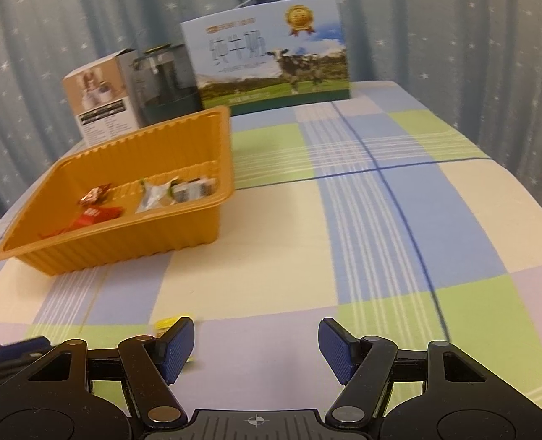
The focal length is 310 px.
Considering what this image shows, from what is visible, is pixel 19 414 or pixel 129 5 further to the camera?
pixel 129 5

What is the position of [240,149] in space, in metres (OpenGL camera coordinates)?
(-0.043, 0.103, -0.447)

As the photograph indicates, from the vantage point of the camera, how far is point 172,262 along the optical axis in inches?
11.12

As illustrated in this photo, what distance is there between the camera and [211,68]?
0.52m

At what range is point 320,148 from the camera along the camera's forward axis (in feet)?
1.32

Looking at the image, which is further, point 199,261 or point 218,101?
point 218,101

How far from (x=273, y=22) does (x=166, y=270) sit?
17.76 inches

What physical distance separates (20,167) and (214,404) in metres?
1.20

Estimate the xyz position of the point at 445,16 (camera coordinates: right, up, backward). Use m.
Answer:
(0.440, 0.523, -0.576)

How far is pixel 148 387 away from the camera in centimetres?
6.1

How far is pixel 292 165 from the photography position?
38.3cm

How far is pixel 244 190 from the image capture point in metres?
0.36

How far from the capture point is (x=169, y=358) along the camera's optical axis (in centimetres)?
9.1

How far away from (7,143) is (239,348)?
1201 millimetres

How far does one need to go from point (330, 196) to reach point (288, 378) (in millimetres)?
197

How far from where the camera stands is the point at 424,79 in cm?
70.2

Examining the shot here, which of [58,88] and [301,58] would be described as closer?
[301,58]

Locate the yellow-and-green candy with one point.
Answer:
(165,322)

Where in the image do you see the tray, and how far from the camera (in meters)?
[118, 244], 0.267 meters
